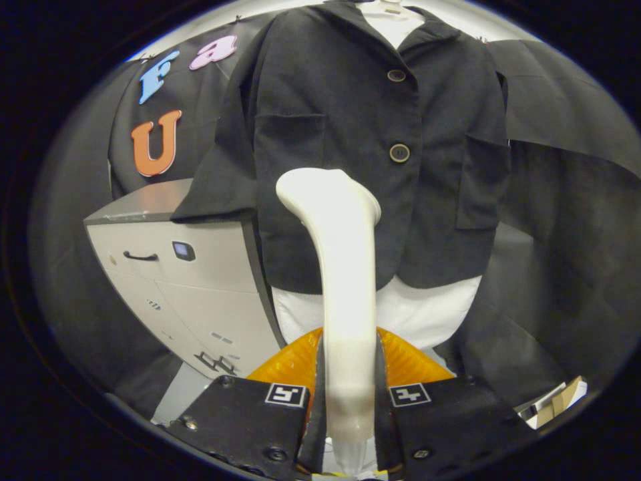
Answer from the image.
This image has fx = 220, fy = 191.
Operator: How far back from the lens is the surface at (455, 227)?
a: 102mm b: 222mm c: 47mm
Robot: b
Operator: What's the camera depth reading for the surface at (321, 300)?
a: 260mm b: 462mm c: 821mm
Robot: a
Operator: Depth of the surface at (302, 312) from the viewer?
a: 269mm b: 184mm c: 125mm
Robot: a
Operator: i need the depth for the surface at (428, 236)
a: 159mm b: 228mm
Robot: b
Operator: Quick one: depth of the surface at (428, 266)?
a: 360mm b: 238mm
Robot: b
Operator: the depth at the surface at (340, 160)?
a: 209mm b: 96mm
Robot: a
